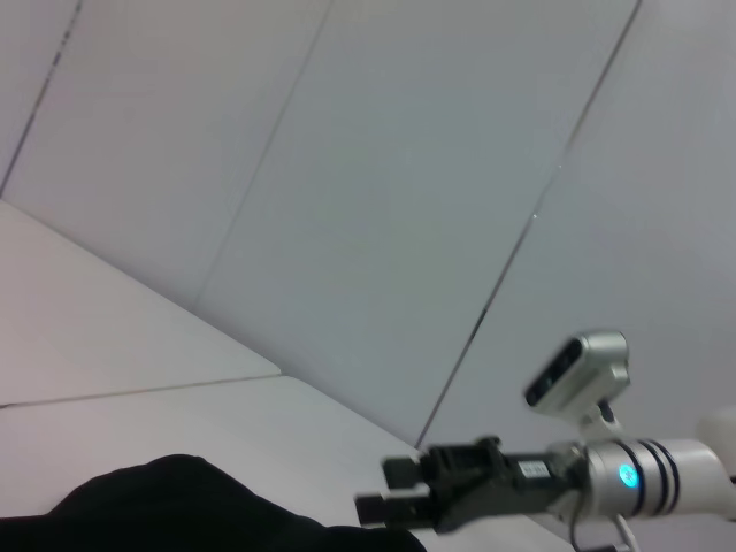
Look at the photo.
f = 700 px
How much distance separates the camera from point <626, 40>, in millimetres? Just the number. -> 788
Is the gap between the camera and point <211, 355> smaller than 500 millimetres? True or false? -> false
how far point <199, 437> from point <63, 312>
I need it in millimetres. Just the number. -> 237
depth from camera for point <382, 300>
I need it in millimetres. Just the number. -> 866
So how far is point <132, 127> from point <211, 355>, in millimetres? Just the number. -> 374
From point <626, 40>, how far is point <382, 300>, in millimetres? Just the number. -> 405
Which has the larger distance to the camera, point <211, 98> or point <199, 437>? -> point <211, 98>
